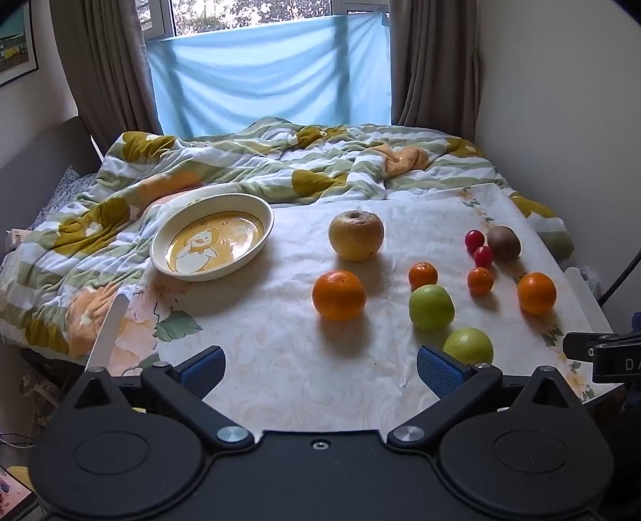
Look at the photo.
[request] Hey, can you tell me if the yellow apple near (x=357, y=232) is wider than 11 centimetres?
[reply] no
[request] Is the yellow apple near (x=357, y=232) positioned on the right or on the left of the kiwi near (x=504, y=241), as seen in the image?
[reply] left
